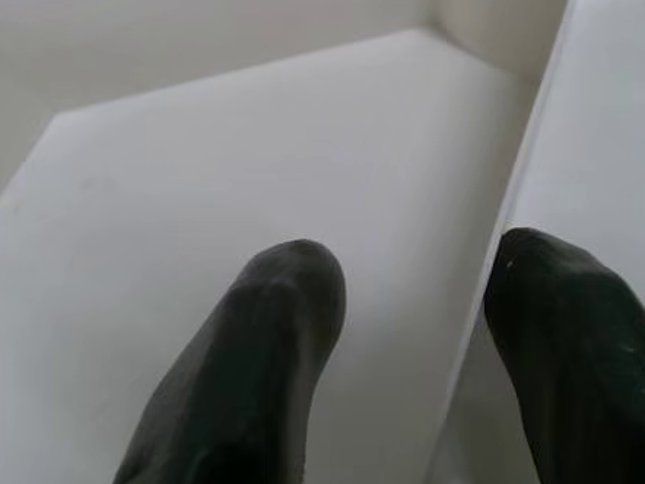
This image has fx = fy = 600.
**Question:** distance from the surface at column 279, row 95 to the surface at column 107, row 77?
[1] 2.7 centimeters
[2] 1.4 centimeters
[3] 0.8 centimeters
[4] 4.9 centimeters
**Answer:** 4

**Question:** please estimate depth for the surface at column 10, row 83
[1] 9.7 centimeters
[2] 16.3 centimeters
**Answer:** 2

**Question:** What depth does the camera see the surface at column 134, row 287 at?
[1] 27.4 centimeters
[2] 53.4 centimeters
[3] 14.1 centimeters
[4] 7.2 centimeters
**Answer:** 3

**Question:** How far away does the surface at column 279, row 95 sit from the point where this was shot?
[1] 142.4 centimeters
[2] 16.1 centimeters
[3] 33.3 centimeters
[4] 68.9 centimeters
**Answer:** 2

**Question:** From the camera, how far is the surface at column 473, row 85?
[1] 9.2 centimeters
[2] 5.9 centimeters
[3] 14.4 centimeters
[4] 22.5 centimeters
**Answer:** 3

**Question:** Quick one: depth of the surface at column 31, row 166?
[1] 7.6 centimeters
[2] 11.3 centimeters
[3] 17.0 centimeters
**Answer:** 3

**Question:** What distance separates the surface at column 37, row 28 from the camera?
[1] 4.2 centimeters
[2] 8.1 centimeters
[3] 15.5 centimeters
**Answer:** 3

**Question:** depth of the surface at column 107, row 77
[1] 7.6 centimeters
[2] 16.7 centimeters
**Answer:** 2

